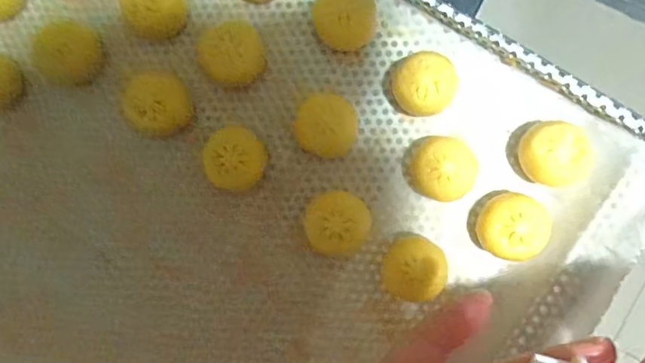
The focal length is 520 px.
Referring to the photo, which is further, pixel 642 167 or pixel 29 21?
pixel 29 21

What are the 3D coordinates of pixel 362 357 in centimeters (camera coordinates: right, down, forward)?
(1.8, 8.1, 23.7)

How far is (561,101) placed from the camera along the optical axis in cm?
22.7

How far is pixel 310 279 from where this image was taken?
241 millimetres

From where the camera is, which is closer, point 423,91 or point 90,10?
point 423,91

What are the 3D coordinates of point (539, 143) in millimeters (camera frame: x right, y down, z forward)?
(88, -15, 210)

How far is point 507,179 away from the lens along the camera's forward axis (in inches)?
9.18

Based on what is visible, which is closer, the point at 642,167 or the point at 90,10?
the point at 642,167

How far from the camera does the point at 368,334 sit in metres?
0.239

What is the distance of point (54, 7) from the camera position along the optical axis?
25.3 cm

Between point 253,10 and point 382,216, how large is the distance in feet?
0.375

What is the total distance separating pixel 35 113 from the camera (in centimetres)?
25.7

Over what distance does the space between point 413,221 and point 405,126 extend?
0.044m

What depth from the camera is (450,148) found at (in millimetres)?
216

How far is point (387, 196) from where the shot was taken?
9.40 inches

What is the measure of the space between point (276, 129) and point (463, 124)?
86mm

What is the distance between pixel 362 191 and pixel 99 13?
0.154 meters

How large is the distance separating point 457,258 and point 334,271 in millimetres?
57

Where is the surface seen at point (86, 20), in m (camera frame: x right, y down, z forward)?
(-0.115, -0.078, 0.250)

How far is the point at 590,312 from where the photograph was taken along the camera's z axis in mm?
215

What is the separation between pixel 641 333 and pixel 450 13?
1.082 m
